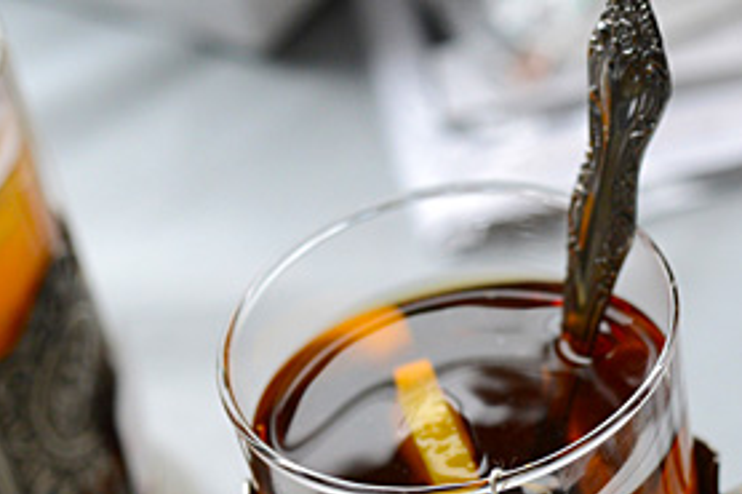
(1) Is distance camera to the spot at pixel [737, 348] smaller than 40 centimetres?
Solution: no
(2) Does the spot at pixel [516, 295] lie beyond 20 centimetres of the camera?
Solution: yes
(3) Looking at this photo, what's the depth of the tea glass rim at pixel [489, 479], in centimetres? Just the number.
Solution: 39.7
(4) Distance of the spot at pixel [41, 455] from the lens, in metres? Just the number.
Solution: 0.534
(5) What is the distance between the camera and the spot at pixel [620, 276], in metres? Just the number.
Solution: 0.425
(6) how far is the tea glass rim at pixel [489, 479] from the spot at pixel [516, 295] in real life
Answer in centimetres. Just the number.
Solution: 5.3
